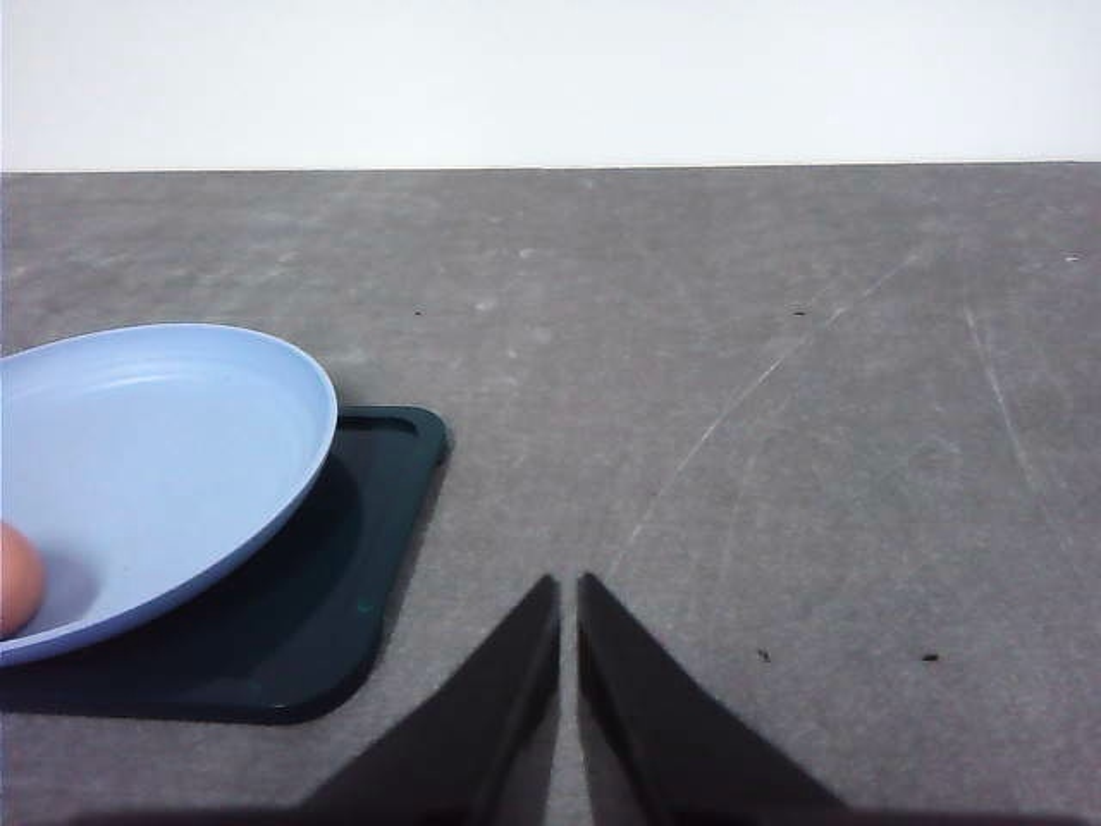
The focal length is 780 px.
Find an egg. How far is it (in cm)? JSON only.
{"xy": [16, 580], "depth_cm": 25.1}
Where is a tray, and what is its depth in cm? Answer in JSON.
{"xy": [295, 654], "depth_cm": 25.2}
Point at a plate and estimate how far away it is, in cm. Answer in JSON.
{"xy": [157, 446], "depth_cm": 34.4}
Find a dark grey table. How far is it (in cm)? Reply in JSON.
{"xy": [775, 396], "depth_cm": 38.1}
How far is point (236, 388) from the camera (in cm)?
37.0
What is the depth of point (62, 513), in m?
0.312
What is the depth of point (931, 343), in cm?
42.0
